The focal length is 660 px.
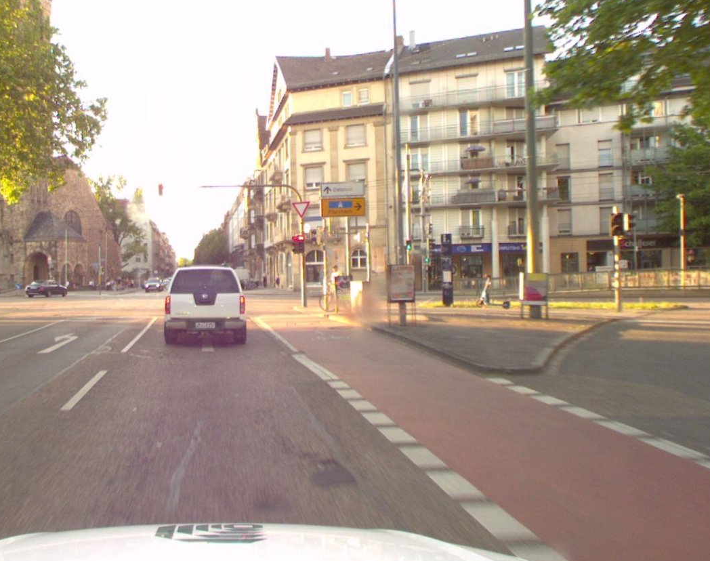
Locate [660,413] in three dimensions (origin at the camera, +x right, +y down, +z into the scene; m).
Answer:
(3.03, 1.38, 7.86)

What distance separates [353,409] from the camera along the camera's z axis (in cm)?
750

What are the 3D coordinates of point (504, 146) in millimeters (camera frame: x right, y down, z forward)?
(11457, -11068, 59034)

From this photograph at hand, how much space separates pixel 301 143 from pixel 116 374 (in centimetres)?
5297

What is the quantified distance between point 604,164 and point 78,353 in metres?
55.4

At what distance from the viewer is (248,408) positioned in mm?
7546

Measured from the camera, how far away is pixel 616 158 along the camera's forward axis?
60566 mm

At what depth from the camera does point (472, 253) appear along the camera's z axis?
62.3 metres

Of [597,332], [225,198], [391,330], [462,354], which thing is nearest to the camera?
[462,354]

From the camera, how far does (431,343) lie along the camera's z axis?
13274mm

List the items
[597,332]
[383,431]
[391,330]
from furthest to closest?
[597,332]
[391,330]
[383,431]

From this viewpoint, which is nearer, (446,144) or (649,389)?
(649,389)

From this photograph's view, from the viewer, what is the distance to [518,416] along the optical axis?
24.4ft

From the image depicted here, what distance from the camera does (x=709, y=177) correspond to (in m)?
52.6

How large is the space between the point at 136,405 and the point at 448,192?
52.9 meters

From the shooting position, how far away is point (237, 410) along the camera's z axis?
23.9 feet

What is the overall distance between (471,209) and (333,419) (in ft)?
173

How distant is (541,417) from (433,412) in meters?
1.05

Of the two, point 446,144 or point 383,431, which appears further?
point 446,144

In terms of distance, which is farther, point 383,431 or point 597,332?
point 597,332

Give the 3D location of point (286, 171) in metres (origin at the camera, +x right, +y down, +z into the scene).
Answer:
(-7.14, -10.34, 63.42)

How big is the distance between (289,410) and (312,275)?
54.1m

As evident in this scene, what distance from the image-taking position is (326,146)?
60.3m
